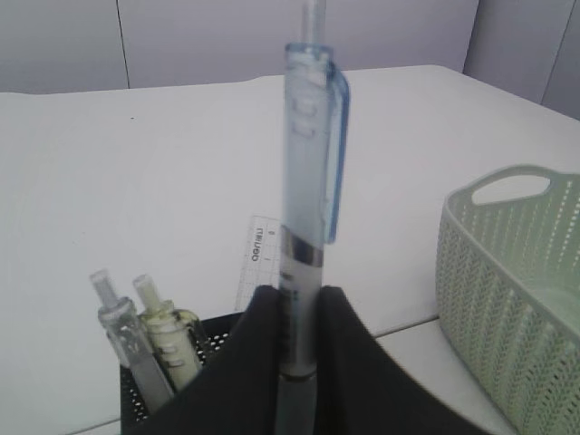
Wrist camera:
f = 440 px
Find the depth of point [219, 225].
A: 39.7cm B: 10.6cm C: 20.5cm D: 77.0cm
A
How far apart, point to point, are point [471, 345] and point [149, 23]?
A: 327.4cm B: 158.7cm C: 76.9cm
C
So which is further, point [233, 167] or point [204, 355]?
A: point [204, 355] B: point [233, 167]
B
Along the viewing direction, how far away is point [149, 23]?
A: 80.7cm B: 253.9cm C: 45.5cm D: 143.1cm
A
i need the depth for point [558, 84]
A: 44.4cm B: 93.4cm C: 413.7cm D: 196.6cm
B
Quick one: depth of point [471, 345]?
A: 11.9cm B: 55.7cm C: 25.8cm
C
